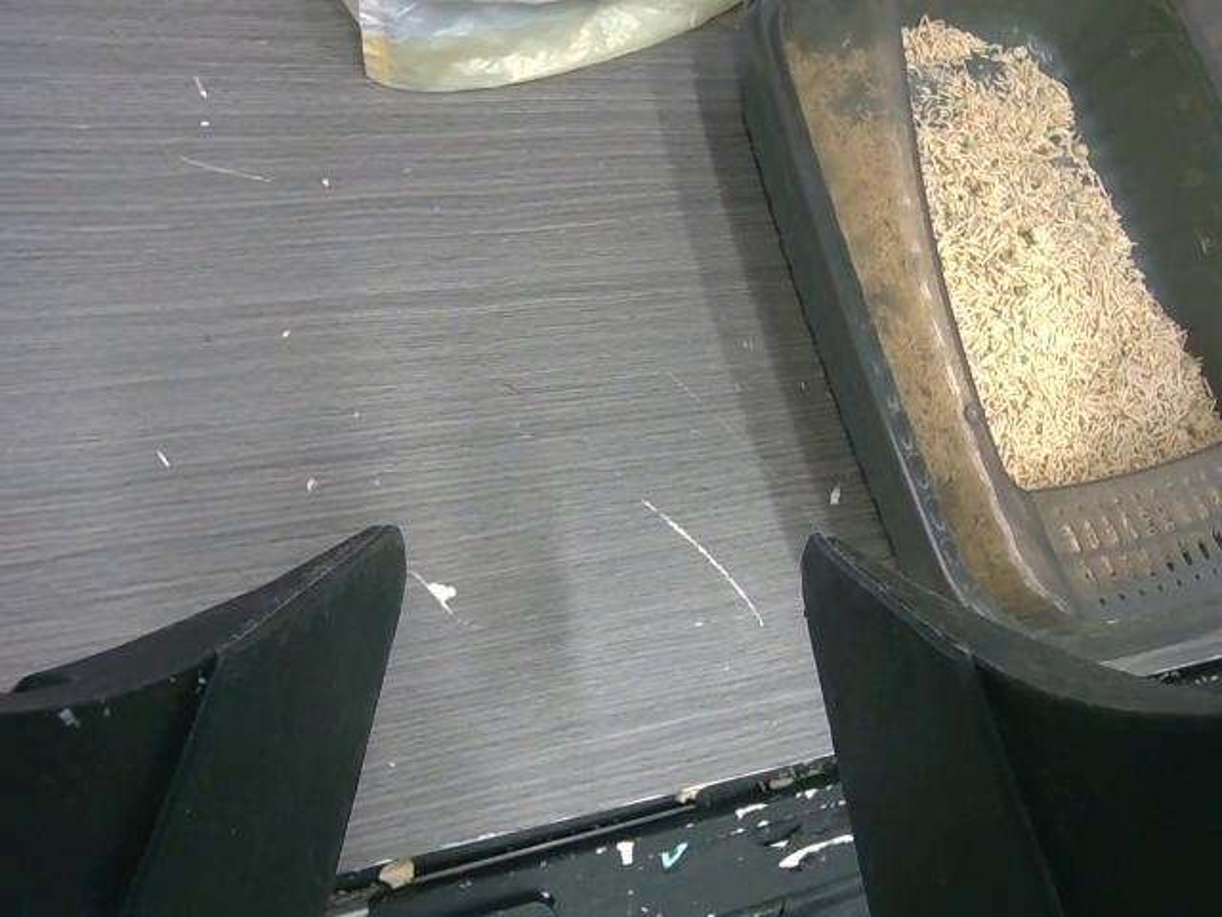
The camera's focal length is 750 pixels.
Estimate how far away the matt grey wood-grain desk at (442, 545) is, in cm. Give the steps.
Actual size: about 32.5 cm
Edges: (442, 96), (442, 843)
Apparent size = 843 - 96 = 747 px
Depth = focal length * actual size / apparent size = 750 * 32.5 / 747 = 32.6 cm
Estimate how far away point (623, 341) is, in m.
0.346
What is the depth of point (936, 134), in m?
0.407
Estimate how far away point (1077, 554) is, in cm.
29.3
